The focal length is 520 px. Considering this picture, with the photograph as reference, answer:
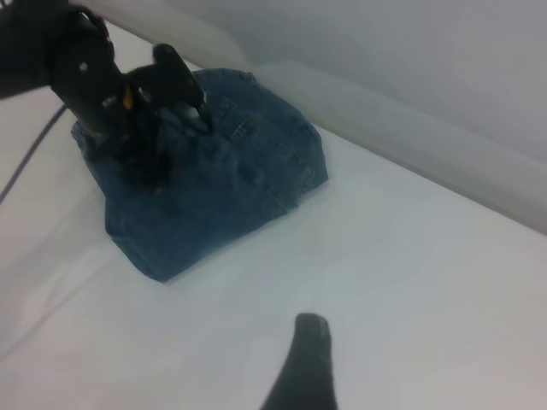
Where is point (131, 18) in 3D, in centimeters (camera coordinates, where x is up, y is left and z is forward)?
(31.1, 22.3, 85.1)

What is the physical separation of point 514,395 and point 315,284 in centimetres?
24.9

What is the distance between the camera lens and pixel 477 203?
2.216 ft

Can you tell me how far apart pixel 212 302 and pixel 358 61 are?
0.358 meters

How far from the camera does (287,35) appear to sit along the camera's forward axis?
703 mm

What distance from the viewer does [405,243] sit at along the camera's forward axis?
0.657 m

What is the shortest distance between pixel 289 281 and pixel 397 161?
0.241 metres

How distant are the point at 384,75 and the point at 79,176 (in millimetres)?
427

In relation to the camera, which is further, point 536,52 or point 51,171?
point 51,171

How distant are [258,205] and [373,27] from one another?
0.823ft

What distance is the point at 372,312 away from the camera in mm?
621

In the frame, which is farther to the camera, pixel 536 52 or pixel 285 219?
pixel 285 219

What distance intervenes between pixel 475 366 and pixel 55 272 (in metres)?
0.511

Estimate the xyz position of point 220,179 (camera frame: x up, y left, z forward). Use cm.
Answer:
(3.7, 6.1, 65.0)

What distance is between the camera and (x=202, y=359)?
597mm

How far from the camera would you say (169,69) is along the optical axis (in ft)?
1.708

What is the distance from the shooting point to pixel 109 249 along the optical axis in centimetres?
66.3

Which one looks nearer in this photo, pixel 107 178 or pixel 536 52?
pixel 536 52

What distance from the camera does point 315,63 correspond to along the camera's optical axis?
0.719m

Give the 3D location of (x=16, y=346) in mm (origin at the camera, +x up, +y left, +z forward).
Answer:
(-159, 292, 608)

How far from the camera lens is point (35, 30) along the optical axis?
430mm
